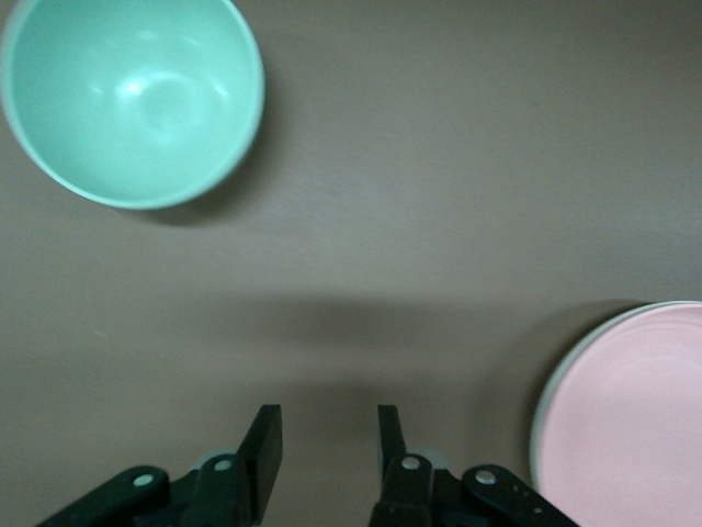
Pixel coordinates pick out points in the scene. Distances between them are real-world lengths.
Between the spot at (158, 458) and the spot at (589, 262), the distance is 32.6 centimeters.
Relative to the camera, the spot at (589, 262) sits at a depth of 29.3 centimeters.
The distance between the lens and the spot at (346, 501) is 29.4 centimeters.
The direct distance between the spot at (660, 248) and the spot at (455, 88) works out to 18.1 centimeters.
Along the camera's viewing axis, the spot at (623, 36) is 28.8 centimeters out.
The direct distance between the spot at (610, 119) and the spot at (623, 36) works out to 5.6 centimeters.
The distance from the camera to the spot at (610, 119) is 28.9 centimeters.
